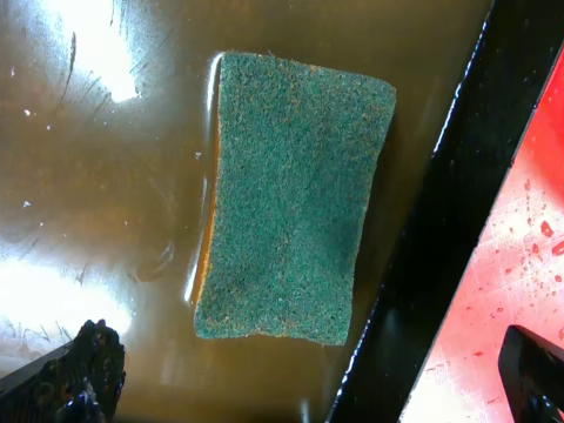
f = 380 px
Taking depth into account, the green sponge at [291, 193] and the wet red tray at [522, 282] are 116 mm apart.
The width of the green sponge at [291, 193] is 58 mm.
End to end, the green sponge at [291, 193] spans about 103 mm.
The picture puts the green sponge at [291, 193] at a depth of 141 mm.
